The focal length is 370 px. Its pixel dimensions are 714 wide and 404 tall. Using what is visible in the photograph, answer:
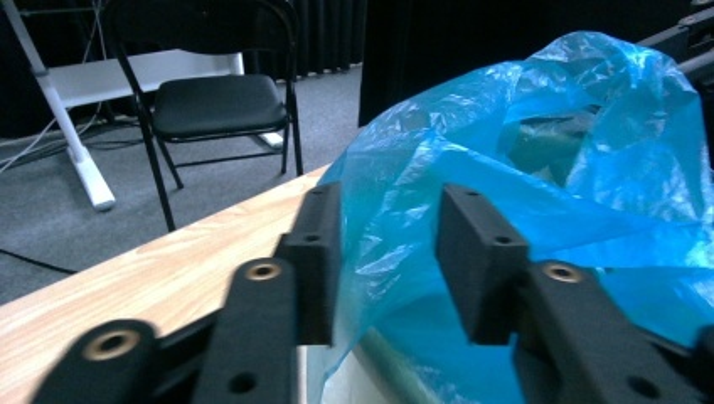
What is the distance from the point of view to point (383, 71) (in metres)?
1.477

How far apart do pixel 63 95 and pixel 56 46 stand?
291 millimetres

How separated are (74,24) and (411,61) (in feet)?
4.646

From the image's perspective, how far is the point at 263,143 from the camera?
1721mm

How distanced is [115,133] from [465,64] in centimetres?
163.0

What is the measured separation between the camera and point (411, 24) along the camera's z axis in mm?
1303

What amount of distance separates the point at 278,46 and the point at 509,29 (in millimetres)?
788

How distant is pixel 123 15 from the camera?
859 mm

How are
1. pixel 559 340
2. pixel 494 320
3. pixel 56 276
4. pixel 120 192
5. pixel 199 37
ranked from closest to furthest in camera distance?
pixel 559 340 < pixel 494 320 < pixel 199 37 < pixel 56 276 < pixel 120 192

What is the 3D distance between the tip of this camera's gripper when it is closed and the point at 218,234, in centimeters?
35.8

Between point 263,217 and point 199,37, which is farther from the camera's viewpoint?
point 199,37

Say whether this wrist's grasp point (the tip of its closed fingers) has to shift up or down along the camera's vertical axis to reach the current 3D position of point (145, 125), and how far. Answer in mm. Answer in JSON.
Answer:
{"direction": "up", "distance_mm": 218}

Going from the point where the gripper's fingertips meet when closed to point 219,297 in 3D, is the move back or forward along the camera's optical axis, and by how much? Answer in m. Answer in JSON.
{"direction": "forward", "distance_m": 0.245}

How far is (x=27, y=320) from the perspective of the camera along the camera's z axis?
0.326 metres

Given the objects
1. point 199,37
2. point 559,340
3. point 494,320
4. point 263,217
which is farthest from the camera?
point 199,37

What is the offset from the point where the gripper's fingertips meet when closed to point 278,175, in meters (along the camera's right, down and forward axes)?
(-0.344, -0.121, 1.451)

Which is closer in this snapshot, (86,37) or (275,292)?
(275,292)

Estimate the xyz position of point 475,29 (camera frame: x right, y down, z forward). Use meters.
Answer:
(0.419, -0.611, 1.285)

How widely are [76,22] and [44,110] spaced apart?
1.347 feet

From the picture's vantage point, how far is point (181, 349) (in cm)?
6.4

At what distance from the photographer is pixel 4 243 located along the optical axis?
3.867ft

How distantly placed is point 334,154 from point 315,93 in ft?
2.417

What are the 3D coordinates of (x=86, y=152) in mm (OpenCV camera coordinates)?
(-1137, -211, 1525)

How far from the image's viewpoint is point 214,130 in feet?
3.291

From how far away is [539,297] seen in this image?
65mm

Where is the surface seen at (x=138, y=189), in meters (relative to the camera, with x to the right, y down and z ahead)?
(-0.866, -0.052, 1.443)

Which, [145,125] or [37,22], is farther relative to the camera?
[37,22]
